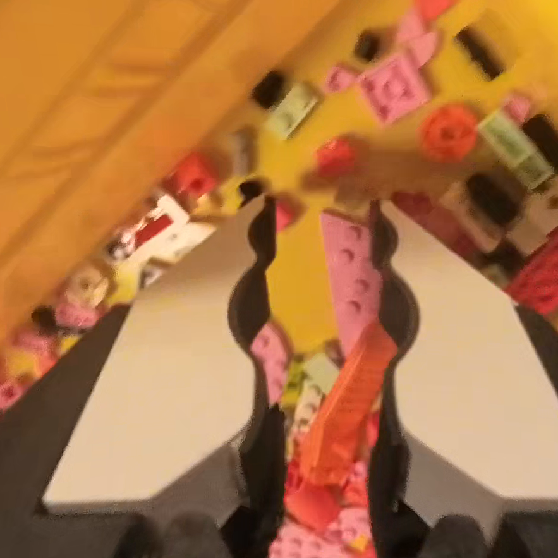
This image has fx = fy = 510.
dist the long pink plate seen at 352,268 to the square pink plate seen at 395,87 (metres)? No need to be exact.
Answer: 0.06 metres.
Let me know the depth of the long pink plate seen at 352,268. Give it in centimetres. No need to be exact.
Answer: 16 centimetres.
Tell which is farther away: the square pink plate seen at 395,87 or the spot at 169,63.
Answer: The square pink plate seen at 395,87.
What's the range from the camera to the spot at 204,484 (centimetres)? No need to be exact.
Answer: 7 centimetres.
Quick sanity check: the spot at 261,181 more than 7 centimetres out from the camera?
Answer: Yes.
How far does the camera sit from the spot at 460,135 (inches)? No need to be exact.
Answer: 6 inches.
